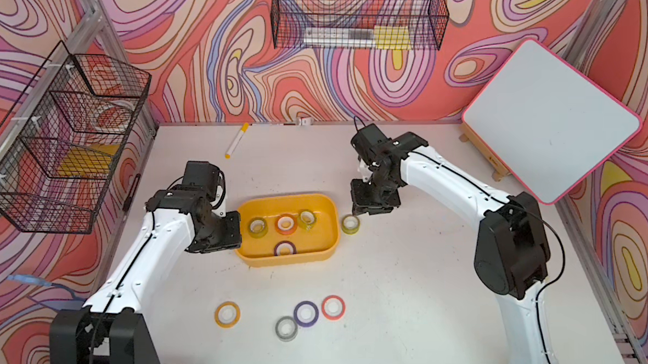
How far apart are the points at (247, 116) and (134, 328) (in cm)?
88.5
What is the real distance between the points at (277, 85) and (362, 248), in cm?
52.1
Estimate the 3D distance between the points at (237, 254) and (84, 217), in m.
0.33
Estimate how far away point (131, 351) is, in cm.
41.3
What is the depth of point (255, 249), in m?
0.97
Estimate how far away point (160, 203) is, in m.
0.60
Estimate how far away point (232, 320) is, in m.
0.85
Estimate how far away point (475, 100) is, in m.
1.14
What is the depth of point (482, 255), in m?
0.57
